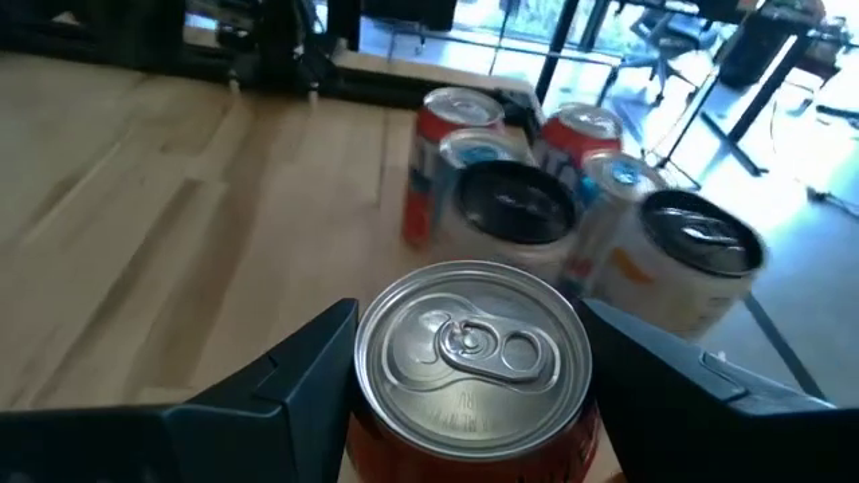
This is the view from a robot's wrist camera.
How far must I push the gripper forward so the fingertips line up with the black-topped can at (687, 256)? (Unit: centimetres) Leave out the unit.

6.6

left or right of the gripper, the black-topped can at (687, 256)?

right

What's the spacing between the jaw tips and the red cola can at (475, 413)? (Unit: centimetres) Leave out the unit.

3.1

